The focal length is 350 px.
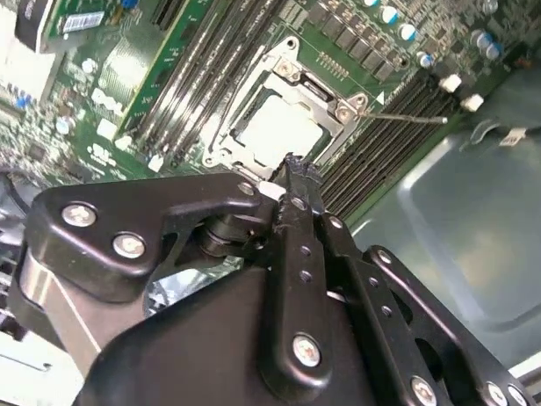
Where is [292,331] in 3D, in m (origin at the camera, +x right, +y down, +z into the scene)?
(0.004, 0.024, 0.065)

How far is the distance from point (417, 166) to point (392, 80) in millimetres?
65

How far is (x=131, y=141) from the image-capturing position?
0.778ft

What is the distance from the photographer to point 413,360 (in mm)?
72

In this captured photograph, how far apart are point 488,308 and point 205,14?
0.204m

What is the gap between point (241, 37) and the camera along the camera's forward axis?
0.200 metres

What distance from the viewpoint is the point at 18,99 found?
22.2 centimetres

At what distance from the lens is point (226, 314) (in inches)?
2.75

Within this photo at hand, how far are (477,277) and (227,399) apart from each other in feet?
0.499

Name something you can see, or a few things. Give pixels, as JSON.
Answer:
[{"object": "thin locking lever", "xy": [404, 119]}]

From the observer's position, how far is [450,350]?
9.2 cm

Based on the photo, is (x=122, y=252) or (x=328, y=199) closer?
(x=122, y=252)

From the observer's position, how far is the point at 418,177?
242mm

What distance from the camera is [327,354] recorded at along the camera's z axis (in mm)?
64

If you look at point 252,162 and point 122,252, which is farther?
point 252,162

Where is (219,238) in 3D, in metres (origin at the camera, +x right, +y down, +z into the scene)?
(-0.016, 0.011, 0.109)

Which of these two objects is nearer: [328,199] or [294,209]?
[294,209]

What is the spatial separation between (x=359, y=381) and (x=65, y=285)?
60mm
